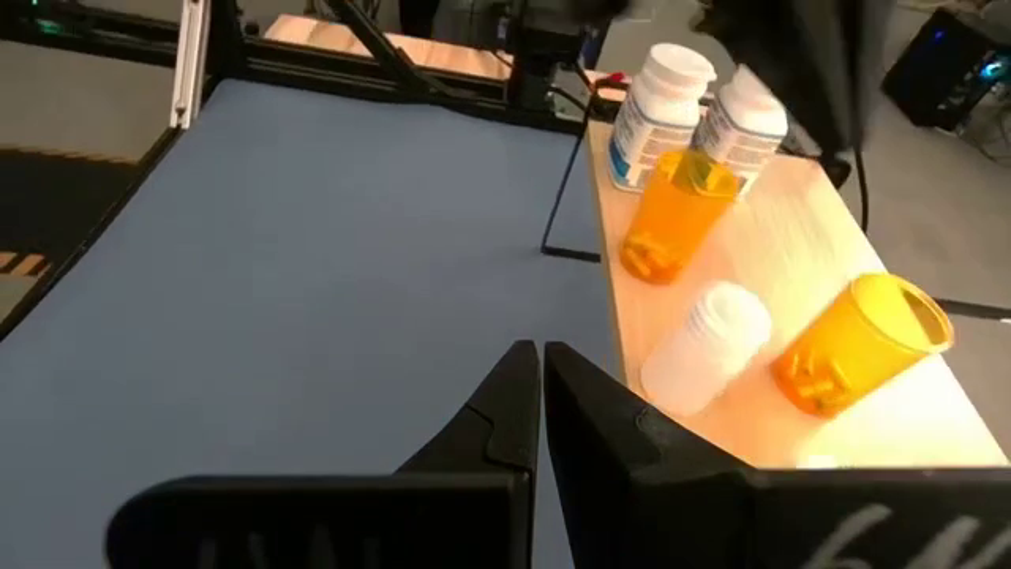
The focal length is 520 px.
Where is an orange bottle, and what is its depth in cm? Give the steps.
Position in the image: (692, 187)
Opposite edges: (646, 281), (708, 158)
Apparent span = √((708 − 646)² + (281 − 158)²) = 138 px
True span ≈ 7.2 cm
Distance = focal length × true span ÷ apparent span = 520 × 7.2 ÷ 138 = 27.1 cm
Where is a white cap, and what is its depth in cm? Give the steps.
Position in the image: (680, 65)
Opposite edges: (649, 55), (706, 83)
Apparent span = √((706 − 649)² + (83 − 55)²) = 64 px
True span ≈ 3.6 cm
Distance = focal length × true span ÷ apparent span = 520 × 3.6 ÷ 64 = 29.2 cm
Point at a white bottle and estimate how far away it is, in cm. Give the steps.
Position in the image: (657, 116)
Opposite edges: (628, 189), (687, 49)
Apparent span = √((687 − 628)² + (189 − 49)²) = 152 px
True span ≈ 8.8 cm
Distance = focal length × true span ÷ apparent span = 520 × 8.8 ÷ 152 = 30.1 cm
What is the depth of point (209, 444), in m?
0.33
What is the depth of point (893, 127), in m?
2.81
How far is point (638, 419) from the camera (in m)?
0.07
